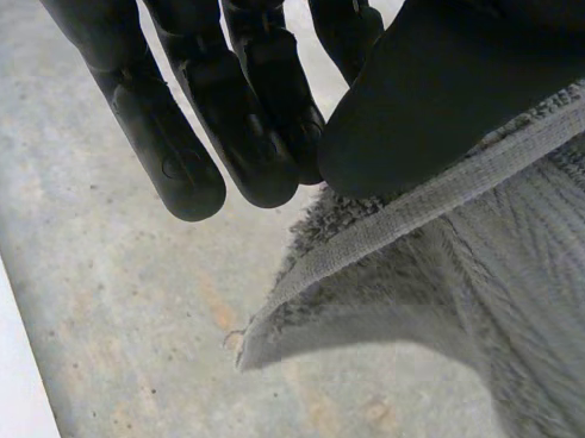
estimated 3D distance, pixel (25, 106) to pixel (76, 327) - 0.37 meters.
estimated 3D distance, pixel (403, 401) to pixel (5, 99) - 0.73 meters.
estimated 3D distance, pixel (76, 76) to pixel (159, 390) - 0.50 meters.
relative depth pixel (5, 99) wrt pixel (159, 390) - 0.20 meters.
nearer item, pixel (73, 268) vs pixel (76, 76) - Pixel (73, 268).
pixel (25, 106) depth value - 0.74 meters.
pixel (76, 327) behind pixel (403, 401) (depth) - 0.09 meters.
